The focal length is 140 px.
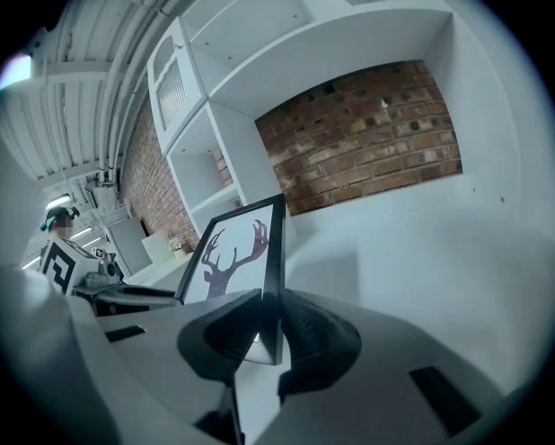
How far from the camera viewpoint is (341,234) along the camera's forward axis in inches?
16.41

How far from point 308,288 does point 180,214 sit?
1.220 metres

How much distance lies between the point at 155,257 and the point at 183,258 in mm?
588

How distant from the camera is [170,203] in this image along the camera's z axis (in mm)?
1053

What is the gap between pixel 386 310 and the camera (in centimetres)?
14.2

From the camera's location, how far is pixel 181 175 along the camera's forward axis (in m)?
0.437

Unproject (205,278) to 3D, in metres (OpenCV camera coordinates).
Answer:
(-0.084, 0.065, 0.140)

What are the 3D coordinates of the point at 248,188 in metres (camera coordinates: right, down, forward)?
(-0.076, -0.089, 0.342)

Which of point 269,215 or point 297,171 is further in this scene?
point 297,171

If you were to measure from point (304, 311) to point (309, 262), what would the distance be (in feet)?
0.906

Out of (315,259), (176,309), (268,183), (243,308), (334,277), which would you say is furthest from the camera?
(268,183)

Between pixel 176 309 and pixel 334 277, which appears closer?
pixel 176 309

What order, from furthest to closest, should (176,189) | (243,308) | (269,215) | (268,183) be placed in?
(176,189), (268,183), (269,215), (243,308)

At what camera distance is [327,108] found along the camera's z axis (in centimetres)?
41.4

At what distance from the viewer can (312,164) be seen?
1.703ft

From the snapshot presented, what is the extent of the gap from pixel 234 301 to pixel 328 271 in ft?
0.795

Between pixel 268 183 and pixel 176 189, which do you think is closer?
pixel 268 183

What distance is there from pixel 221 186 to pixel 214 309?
62.2 cm

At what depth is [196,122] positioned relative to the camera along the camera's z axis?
31.3 cm

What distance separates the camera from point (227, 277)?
133 millimetres

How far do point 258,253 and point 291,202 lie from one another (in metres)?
0.499

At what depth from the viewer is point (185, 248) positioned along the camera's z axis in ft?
3.584

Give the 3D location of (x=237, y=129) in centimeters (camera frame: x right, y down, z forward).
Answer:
(-11.9, -28.2, 35.1)
